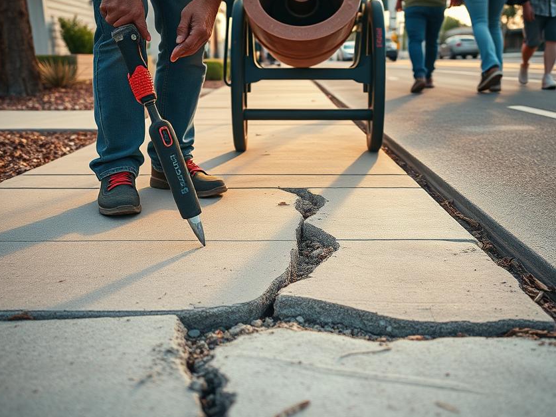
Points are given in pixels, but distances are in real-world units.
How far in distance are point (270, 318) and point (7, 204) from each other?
1.48m

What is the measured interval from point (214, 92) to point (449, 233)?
7.28 metres

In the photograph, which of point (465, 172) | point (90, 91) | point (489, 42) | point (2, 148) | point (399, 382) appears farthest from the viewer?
point (90, 91)

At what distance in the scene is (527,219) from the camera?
1836 millimetres

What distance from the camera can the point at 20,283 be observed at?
1.44 meters

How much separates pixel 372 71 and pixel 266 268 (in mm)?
1900

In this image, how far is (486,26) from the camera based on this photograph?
5.90 metres

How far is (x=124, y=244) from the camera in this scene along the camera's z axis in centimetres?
173

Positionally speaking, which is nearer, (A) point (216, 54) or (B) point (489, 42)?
(B) point (489, 42)

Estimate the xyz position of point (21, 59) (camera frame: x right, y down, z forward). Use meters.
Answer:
(-3.52, -2.05, 7.21)

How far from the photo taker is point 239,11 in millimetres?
3050

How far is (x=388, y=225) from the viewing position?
186 cm

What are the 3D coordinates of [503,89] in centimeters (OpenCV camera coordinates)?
(294, -155, 669)

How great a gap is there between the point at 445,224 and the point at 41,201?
5.49ft

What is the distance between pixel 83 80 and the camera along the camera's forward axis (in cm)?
1071

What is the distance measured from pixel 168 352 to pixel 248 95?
653 cm

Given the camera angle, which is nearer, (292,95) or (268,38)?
(268,38)

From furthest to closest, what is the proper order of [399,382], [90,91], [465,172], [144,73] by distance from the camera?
[90,91], [465,172], [144,73], [399,382]

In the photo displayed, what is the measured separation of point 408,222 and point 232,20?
1.81 metres

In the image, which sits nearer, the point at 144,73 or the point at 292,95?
the point at 144,73

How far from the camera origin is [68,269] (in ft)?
5.01

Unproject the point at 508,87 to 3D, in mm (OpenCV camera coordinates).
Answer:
(3119, -1631, 6936)

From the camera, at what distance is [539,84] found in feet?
23.6
